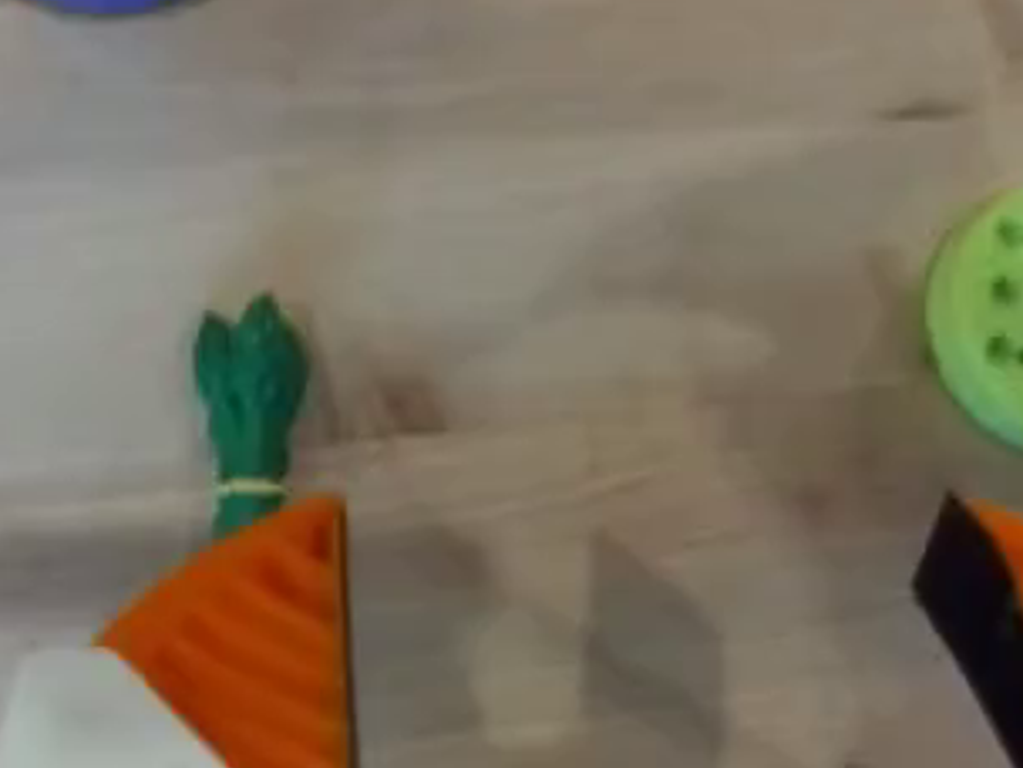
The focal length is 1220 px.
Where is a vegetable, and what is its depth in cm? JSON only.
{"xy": [250, 389], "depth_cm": 36.1}
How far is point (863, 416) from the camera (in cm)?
40.7
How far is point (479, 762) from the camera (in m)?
0.365
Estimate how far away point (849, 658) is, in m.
0.389
